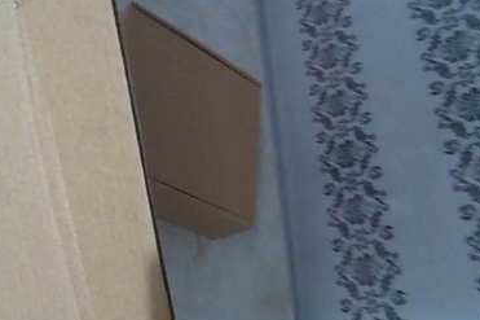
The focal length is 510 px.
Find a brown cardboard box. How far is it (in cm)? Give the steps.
Position in the image: (197, 104)
Opposite edges: (186, 36), (221, 236)
Size in pixels = sqrt((221 - 186)**2 + (236 - 36)**2) = 203 px
Actual size ~ 17.7 cm
Depth = focal length * actual size / size in pixels = 510 * 17.7 / 203 = 44.5 cm
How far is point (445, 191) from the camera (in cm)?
44.2
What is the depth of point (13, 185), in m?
0.147
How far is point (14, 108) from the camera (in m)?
0.138
